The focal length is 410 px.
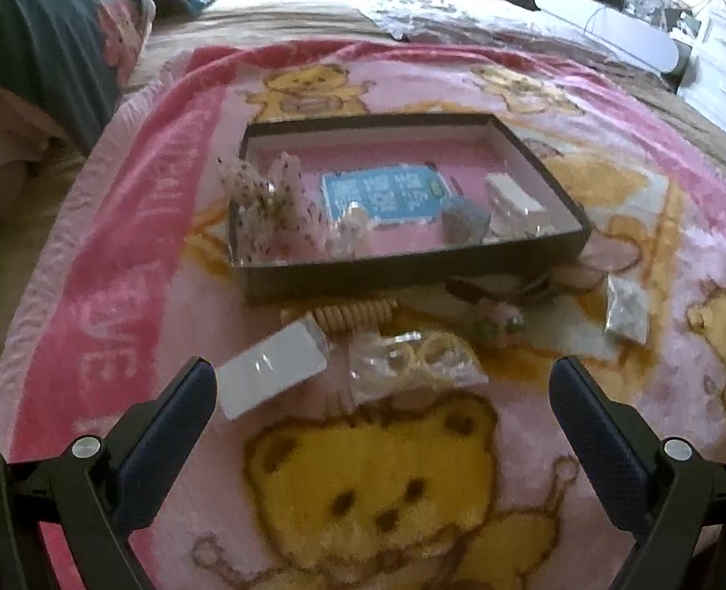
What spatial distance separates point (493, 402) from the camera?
0.246m

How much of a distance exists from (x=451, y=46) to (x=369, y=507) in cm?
81.3

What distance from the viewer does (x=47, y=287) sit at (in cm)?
29.2

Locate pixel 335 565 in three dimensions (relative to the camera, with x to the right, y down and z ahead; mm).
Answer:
(-15, 142, 181)

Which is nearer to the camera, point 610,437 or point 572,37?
point 610,437

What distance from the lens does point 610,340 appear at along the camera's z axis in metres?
0.279

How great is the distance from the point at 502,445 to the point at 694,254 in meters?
0.348

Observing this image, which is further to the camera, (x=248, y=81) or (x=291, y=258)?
(x=248, y=81)

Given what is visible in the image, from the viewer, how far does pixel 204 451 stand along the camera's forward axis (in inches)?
8.70

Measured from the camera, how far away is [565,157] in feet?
1.561

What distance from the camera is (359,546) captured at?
0.188m

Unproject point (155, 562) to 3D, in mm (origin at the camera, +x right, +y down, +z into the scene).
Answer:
(-116, 154, 173)

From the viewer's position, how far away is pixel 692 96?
1.180 meters

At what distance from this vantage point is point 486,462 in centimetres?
21.9

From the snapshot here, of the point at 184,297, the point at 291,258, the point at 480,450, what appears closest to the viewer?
the point at 480,450

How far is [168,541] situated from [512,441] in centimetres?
20.9

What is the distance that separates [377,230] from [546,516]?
0.263m

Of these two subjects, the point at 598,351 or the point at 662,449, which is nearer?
the point at 662,449

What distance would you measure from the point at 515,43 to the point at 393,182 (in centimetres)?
71.8

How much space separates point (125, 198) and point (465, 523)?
423 mm

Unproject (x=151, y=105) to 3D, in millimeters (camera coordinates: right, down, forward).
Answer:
(-309, -262, 490)

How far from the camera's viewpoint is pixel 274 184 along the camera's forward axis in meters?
0.337

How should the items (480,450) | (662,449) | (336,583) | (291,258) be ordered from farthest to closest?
(291,258)
(480,450)
(336,583)
(662,449)
